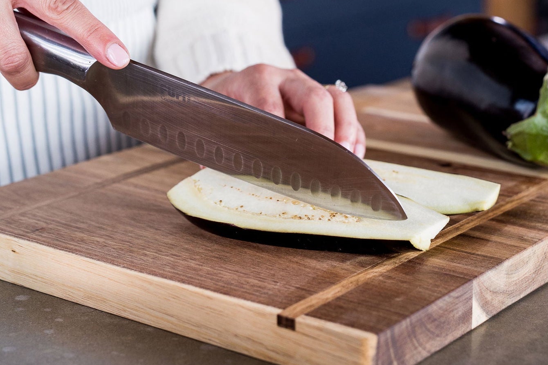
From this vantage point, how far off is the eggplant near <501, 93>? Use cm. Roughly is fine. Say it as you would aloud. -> Eighty-two centimetres
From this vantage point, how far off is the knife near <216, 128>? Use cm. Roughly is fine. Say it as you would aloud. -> Seventy-two centimetres
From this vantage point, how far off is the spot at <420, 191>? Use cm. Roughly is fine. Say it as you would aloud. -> Seventy-six centimetres
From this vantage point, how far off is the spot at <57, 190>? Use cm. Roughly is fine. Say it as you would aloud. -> Eighty centimetres
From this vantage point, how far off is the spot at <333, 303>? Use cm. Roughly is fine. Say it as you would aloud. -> Sixty-three centimetres
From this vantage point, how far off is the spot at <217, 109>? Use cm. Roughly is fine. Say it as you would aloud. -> Seventy-one centimetres
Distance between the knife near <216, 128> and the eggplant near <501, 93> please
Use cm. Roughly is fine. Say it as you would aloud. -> Twenty centimetres
